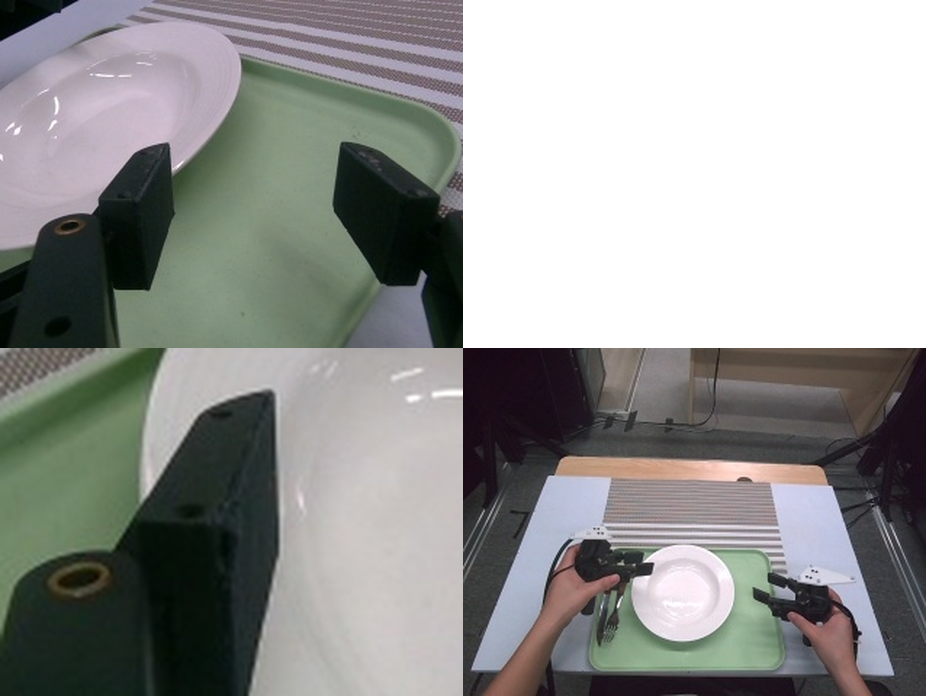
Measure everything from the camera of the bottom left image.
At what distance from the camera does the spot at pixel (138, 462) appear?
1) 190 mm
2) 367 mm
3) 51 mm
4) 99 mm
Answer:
1
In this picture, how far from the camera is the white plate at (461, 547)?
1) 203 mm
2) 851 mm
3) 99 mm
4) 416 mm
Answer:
1
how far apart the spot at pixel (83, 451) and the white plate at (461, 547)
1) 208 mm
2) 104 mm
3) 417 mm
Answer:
2
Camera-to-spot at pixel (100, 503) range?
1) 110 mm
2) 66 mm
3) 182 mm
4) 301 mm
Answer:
3
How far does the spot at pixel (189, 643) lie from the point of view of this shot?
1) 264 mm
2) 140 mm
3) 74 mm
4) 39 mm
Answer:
3
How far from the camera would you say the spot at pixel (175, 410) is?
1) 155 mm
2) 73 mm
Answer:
1
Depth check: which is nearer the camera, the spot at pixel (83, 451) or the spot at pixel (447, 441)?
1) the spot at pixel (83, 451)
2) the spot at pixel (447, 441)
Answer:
1
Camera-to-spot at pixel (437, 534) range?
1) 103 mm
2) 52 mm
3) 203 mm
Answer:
3
